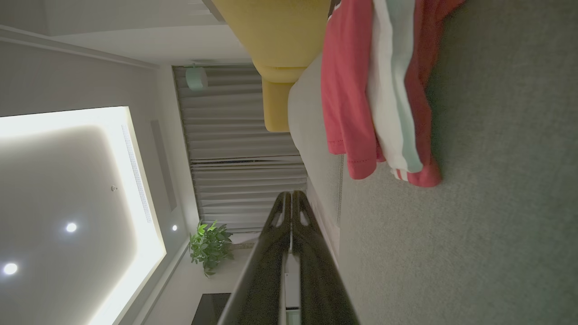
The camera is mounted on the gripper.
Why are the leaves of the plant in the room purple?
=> The plant's leaves are green, not purple.
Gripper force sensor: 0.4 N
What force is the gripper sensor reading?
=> 0.4 N
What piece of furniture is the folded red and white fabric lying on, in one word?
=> Sofa
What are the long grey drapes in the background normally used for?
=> Covering a window
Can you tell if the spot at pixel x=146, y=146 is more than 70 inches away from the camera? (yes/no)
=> yes
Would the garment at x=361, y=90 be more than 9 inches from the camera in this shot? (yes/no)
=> no
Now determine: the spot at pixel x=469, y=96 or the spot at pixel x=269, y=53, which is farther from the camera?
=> the spot at pixel x=269, y=53
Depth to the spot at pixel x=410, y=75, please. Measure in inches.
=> 5.2 inches
